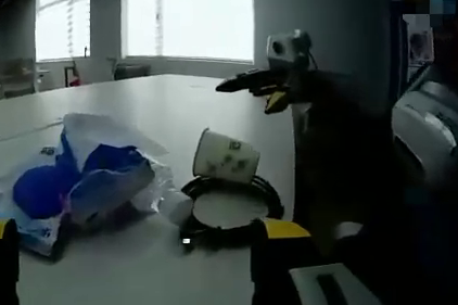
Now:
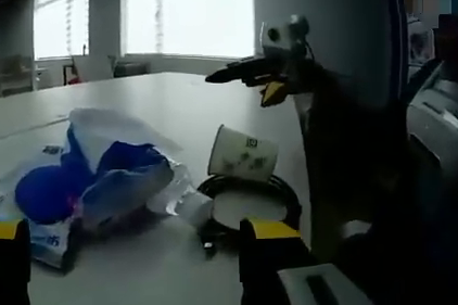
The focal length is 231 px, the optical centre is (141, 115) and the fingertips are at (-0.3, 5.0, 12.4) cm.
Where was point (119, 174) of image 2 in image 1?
[102, 174]
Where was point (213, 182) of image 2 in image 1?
[200, 183]
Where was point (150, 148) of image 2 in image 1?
[132, 150]
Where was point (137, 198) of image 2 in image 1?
[120, 195]
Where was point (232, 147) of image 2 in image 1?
[216, 149]
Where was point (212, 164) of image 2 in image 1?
[196, 165]
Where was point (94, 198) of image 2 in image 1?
[80, 195]
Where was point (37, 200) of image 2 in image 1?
[32, 197]
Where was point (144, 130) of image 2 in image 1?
[130, 134]
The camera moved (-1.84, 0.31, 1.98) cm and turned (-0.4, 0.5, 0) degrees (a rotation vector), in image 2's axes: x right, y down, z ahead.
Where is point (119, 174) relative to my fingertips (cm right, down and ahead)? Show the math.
Match in image 1: (102, 174)
Lens distortion: small
Without the rotation = (102, 174) rotated by (0.4, -0.5, 0) degrees = (100, 172)
Shift in x = 100 - 119 = -19 px
Pixels from centre = 100 - 141 = -41 px
Depth = (focal length * move right - pixels from centre * move ahead) / shift = (231 * (-1.84) - (-41) * 1.98) / (-19) = (-425.04 - (-81.18)) / (-19) = -343.86 / (-19) = 18.1 cm
Right of the camera: about -1.8 cm
Down from the camera: about 4.8 cm
Offset = (right, down, depth) - fingertips = (-1.8, 4.8, 18.1) - (-0.3, 5.0, 12.4) = (-1.5, -0.2, 5.7) cm
If I closed now, would that point be between the fingertips? no
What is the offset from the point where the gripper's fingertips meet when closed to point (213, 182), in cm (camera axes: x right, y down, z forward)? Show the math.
Match in image 1: (200, 183)
Lens distortion: too large to triangulate
Depth by eye: about 28.5 cm
Right of the camera: about 9.5 cm
Down from the camera: about 8.9 cm
Offset = (right, down, depth) - fingertips = (9.5, 8.9, 28.5) - (-0.3, 5.0, 12.4) = (9.8, 3.9, 16.1) cm
If I closed now, would that point be between the fingertips? no
